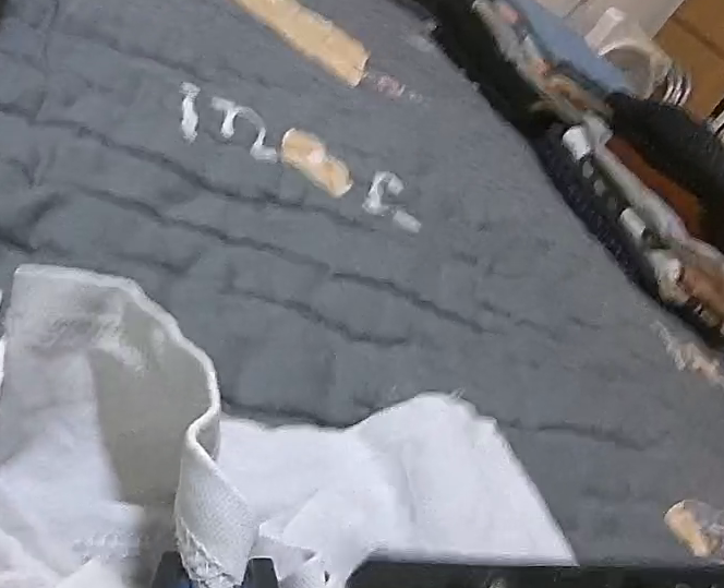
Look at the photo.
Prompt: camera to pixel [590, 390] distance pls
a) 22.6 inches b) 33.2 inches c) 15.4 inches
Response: a) 22.6 inches

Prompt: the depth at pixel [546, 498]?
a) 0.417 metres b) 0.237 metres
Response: a) 0.417 metres

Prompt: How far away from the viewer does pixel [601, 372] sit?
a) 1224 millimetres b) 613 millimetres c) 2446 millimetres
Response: b) 613 millimetres

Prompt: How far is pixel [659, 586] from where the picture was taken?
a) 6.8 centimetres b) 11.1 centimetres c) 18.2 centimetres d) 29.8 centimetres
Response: c) 18.2 centimetres

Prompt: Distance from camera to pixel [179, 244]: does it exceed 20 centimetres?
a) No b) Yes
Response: b) Yes

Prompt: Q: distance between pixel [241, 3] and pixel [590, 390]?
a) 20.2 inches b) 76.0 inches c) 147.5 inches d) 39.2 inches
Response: a) 20.2 inches

